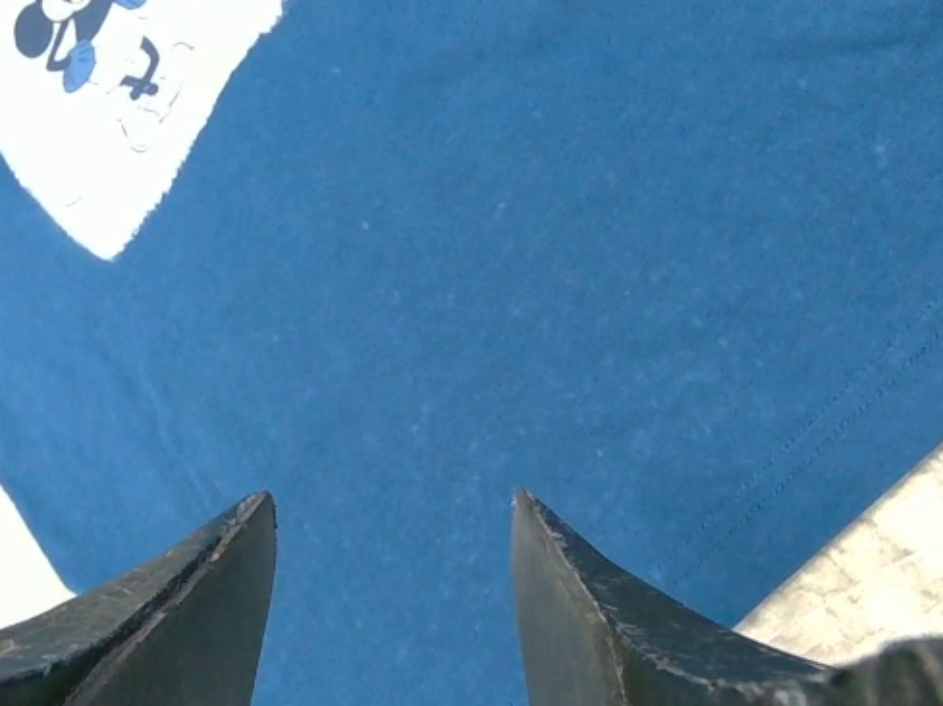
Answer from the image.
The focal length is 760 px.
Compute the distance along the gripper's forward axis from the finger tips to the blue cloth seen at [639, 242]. About 105 millimeters.
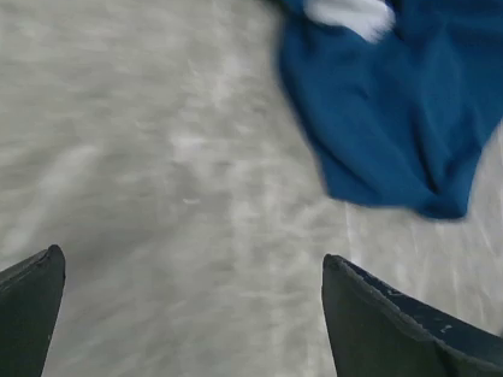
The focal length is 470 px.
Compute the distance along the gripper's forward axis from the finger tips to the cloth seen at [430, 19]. About 289 millimeters.
